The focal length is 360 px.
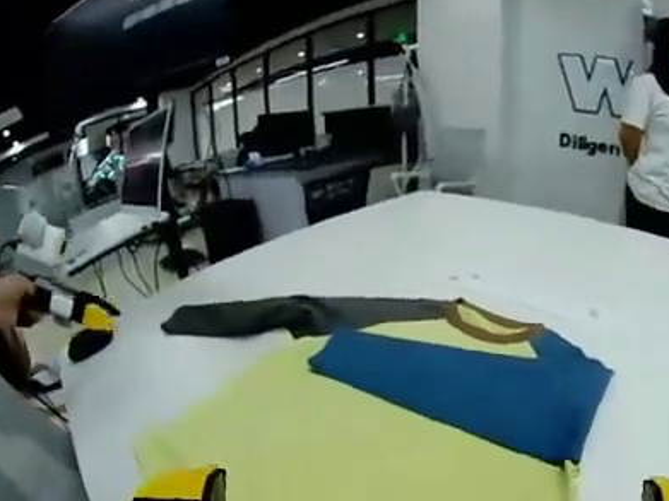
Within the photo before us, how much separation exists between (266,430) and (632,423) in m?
0.355

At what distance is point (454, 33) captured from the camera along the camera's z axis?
2208mm

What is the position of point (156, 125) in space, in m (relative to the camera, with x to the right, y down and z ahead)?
(-0.413, -0.290, 0.715)

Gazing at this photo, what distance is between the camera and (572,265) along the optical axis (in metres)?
0.565

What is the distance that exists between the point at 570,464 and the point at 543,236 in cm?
63.0

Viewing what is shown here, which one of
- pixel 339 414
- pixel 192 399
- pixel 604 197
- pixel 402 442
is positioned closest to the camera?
pixel 402 442

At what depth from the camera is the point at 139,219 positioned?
0.741 meters

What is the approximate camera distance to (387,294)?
0.538 m

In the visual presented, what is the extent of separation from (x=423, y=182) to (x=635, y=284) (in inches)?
86.46

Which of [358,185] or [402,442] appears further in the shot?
[358,185]

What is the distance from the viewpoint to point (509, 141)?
2.375 metres

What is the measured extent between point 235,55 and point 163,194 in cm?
527.2

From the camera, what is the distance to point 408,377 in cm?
34.6

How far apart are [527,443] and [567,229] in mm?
698

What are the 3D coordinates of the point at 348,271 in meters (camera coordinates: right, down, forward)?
(0.024, 0.037, 0.644)

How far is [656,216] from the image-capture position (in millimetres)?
999

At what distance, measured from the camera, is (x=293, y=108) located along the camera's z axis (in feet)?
15.037

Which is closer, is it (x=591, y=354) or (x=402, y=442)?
(x=402, y=442)

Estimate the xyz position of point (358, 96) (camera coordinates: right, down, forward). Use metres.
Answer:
(0.182, -1.752, 3.854)

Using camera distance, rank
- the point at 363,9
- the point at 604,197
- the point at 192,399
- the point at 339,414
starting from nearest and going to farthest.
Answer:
the point at 339,414 → the point at 192,399 → the point at 604,197 → the point at 363,9

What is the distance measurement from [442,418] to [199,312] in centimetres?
42.7

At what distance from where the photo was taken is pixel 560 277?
523 mm

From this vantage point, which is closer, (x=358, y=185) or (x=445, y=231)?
(x=445, y=231)
